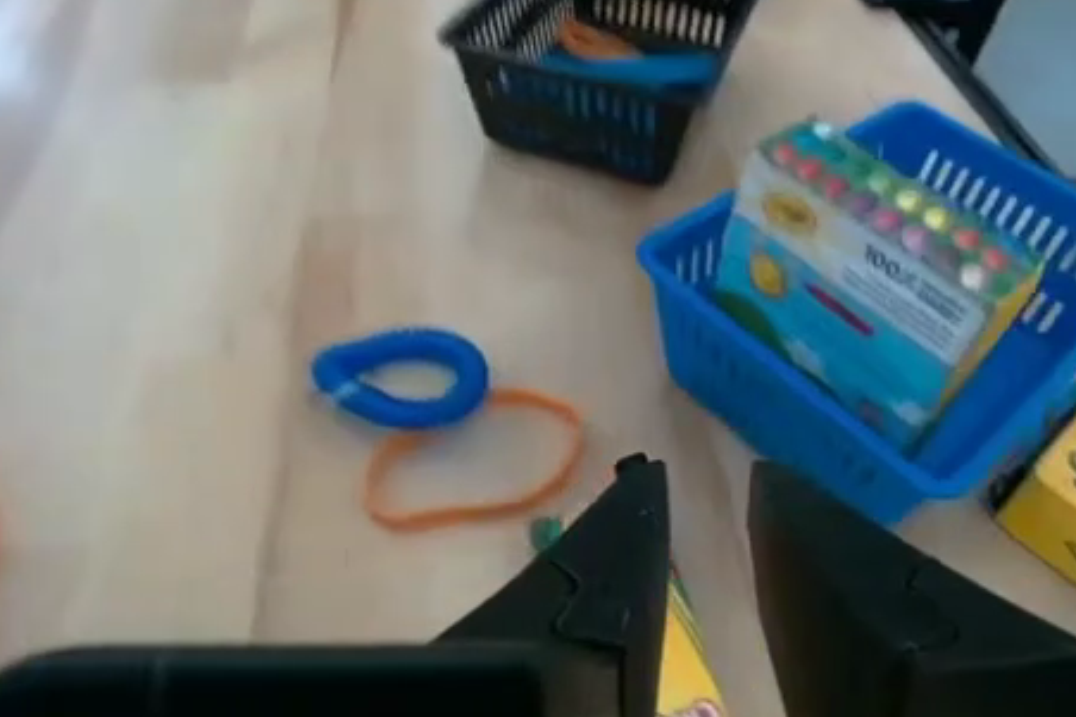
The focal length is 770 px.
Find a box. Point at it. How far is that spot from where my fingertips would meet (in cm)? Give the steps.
Where the fingertips would meet: at (713, 501), depth ~ 11.0 cm
Box: at (870, 279), depth ~ 18.6 cm
Ahead = object depth - fingertip depth = 18.6 - 11.0 = 7.6 cm
Right of the fingertips ~ 4.5 cm
Down from the fingertips ~ -4.0 cm
Straight-line distance = sqrt(ahead**2 + right**2 + down**2) = sqrt(7.6**2 + 4.5**2 + (-4.0)**2) = 9.7 cm
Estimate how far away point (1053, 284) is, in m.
0.29
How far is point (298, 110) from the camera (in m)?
0.36
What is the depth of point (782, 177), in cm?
19.3
